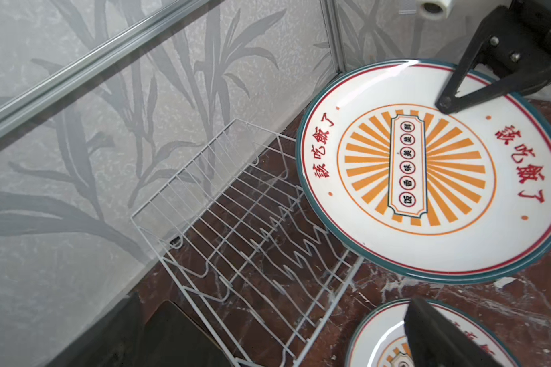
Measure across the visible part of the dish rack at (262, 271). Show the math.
True size: about 45.5 cm
Opposite edges: (194, 157), (321, 330)
Apparent size = sqrt((321 - 194)^2 + (330 - 157)^2) = 215 px
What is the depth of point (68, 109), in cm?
47.9
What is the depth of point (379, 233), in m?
0.205
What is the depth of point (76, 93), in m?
0.481
